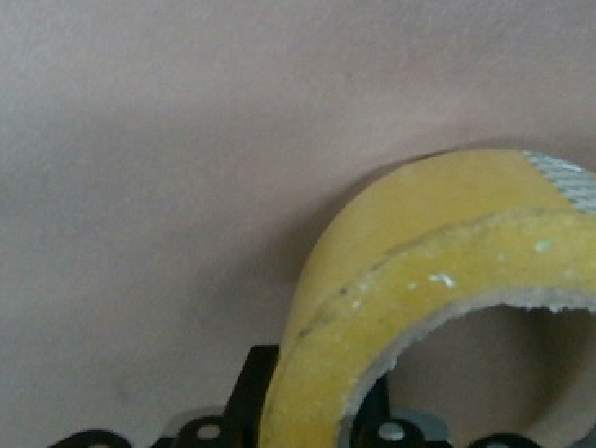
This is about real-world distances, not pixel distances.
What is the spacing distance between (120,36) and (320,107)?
0.05 meters

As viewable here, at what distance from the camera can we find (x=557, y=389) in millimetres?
176

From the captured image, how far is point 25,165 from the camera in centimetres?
16.5

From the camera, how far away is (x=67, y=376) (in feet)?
0.59

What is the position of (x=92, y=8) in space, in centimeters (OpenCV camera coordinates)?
(-5.0, -5.2, 15.4)

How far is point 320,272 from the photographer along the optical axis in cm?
13.7

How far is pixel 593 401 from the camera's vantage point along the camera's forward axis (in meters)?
0.17

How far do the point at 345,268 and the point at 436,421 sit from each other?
7.6cm

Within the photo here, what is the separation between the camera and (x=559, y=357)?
0.17 meters

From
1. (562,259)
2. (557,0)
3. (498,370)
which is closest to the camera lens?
(562,259)

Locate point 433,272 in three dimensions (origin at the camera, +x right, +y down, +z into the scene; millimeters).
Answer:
(24, 8, 110)

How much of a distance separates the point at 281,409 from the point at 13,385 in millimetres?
95

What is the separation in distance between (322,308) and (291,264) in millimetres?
56

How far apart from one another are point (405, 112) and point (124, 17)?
0.07m

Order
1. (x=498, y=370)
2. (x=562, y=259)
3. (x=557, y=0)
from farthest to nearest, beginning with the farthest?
(x=498, y=370), (x=557, y=0), (x=562, y=259)

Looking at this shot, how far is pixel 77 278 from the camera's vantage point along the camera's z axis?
6.81 inches

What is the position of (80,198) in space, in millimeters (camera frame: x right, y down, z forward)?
(-55, -7, 167)

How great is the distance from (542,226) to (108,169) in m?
0.11

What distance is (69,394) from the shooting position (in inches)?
7.19

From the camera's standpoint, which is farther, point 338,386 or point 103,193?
point 103,193

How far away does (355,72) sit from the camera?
157 mm

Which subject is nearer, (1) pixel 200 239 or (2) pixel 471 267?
(2) pixel 471 267
